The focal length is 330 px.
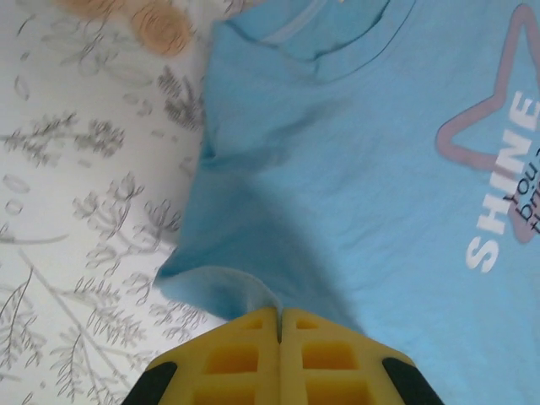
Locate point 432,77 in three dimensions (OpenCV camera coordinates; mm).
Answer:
(111, -88, 227)

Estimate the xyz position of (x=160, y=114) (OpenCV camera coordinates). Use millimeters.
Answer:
(-60, -47, 174)

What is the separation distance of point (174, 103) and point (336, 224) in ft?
0.395

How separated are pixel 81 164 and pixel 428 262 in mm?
235

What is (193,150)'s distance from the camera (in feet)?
0.596

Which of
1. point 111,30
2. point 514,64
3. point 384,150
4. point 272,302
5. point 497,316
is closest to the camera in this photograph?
point 272,302

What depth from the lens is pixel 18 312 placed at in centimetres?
16.3

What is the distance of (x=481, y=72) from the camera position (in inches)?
9.53

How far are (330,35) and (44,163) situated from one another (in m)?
0.171

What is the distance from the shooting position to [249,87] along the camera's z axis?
0.182 m

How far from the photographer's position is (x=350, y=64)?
7.96 inches

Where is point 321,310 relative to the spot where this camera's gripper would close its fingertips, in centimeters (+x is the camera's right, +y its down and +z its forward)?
(3.0, 3.6, 12.1)

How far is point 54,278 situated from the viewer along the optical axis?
16.6 centimetres

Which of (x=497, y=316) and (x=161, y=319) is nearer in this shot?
(x=161, y=319)

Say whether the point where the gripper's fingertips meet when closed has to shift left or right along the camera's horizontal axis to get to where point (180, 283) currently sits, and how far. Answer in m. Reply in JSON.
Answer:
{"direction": "left", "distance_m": 0.049}

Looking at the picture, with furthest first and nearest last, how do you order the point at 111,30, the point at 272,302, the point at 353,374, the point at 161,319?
1. the point at 161,319
2. the point at 111,30
3. the point at 272,302
4. the point at 353,374

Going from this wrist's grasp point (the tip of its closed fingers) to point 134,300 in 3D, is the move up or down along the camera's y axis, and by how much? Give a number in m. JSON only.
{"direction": "down", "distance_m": 0.020}

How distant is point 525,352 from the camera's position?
29.1cm

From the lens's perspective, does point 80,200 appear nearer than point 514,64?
Yes

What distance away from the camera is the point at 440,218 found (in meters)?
0.243

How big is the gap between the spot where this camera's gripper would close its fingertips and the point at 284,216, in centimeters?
10.9

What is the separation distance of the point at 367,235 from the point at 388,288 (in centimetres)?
4.3

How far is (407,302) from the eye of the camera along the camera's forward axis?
0.239 m

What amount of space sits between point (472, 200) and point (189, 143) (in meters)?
0.215

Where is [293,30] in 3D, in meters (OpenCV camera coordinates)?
(0.012, -0.099, 0.188)

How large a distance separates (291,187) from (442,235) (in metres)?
0.131

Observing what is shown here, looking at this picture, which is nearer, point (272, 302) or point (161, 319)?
point (272, 302)
